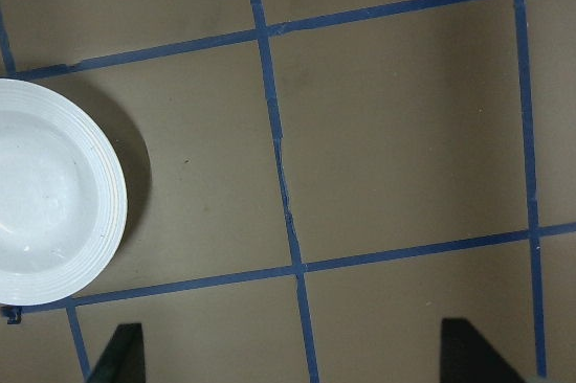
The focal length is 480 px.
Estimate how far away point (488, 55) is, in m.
0.457
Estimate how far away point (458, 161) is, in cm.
47.7
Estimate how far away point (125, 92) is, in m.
0.470
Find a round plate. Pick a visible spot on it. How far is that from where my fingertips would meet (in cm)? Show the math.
Where the fingertips would meet: at (289, 334), depth ≈ 16.0 cm
Round plate: at (21, 193), depth ≈ 48.4 cm
Forward = object depth - fingertip depth = 48.4 - 16.0 = 32.4 cm
Right of the fingertips ≈ -24.6 cm
Down from the fingertips ≈ -2.0 cm
Total distance = √(forward² + right² + down²) = √(32.4² + (-24.6)² + (-2.0)²) = 40.7 cm
